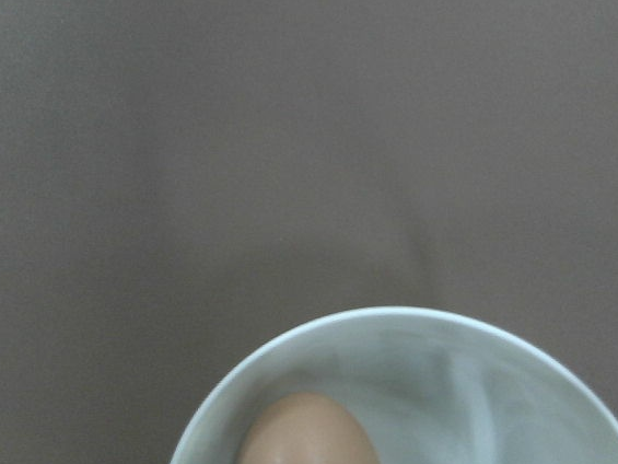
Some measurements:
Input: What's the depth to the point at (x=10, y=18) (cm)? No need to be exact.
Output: Roughly 20 cm from the viewpoint.
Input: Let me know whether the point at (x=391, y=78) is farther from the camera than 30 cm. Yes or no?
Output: No
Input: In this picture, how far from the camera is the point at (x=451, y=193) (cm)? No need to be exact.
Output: About 17 cm.
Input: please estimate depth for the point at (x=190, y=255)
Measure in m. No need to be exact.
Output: The point at (x=190, y=255) sits about 0.18 m away.
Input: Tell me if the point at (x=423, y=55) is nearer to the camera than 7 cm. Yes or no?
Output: No
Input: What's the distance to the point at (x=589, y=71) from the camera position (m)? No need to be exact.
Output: Depth: 0.17 m.
